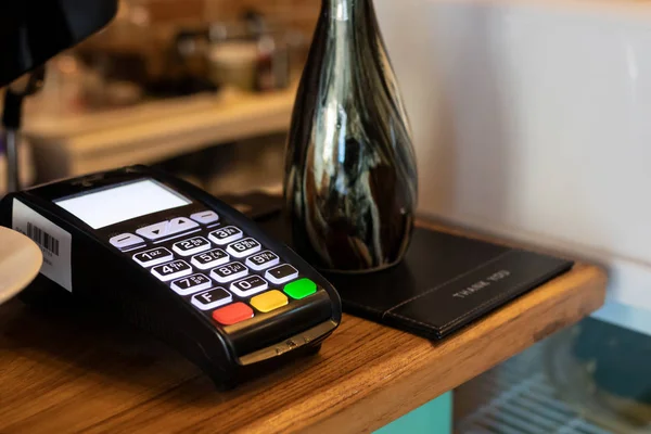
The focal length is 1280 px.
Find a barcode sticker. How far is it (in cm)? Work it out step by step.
Pixel: (47, 243)
Opposite edges: (15, 199), (72, 291)
Span in pixels = √((72 − 15)² + (291 − 199)²) = 108 px
Physical span ≈ 5.5 cm
Distance from the camera = focal length × physical span ÷ span in pixels = 1280 × 5.5 ÷ 108 = 65.2 cm
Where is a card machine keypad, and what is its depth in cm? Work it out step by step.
Pixel: (214, 265)
Opposite edges: (118, 234), (303, 297)
Span in pixels = √((303 − 118)² + (297 − 234)²) = 195 px
Physical span ≈ 9.6 cm
Distance from the camera = focal length × physical span ÷ span in pixels = 1280 × 9.6 ÷ 195 = 63.0 cm
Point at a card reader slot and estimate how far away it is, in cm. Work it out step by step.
Pixel: (280, 323)
Opposite edges: (232, 343), (331, 303)
Span in pixels = √((331 − 232)² + (343 − 303)²) = 107 px
Physical span ≈ 5.1 cm
Distance from the camera = focal length × physical span ÷ span in pixels = 1280 × 5.1 ÷ 107 = 61.0 cm
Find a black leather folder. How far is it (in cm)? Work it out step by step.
Pixel: (441, 282)
Opposite edges: (267, 230), (571, 267)
Span in pixels = √((571 − 267)² + (267 − 230)²) = 306 px
Physical span ≈ 17.0 cm
Distance from the camera = focal length × physical span ÷ span in pixels = 1280 × 17.0 ÷ 306 = 71.1 cm
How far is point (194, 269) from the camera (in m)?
0.63
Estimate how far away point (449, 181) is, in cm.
85.5
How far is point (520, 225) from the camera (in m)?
0.81
